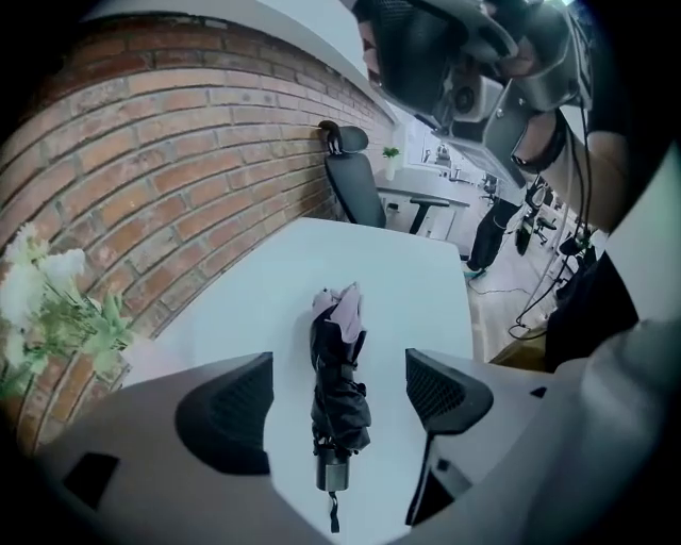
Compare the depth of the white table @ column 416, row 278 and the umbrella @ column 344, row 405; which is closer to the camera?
umbrella
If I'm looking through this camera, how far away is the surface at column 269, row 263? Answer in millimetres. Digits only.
431
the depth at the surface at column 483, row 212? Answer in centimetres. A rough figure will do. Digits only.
285
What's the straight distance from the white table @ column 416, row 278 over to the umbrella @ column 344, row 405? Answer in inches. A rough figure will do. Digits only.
12
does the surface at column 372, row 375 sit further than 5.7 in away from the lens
yes
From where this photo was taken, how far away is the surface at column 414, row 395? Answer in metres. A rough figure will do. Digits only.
0.07
